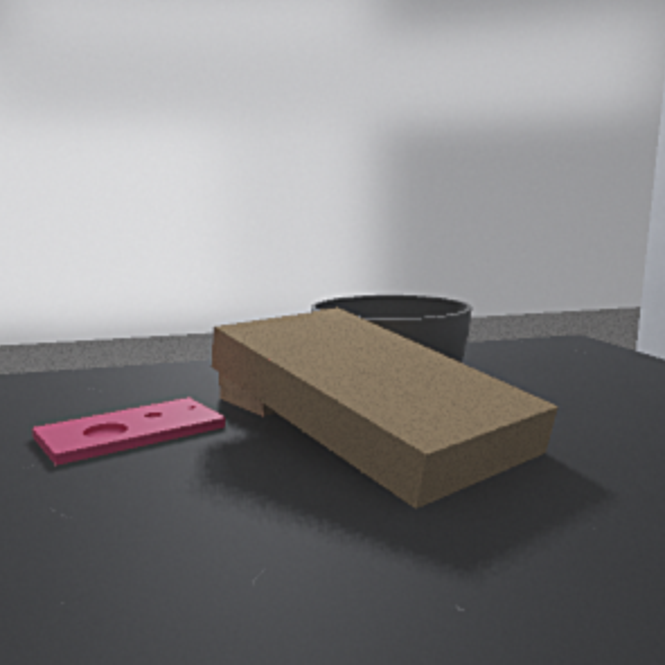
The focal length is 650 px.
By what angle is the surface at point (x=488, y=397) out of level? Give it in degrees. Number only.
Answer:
11
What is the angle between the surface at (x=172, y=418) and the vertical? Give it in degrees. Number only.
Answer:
89
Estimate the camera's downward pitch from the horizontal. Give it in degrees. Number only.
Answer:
11
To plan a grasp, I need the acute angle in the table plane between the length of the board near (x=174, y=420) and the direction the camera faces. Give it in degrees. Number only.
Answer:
53
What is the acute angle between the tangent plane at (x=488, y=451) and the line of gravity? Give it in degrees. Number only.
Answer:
11
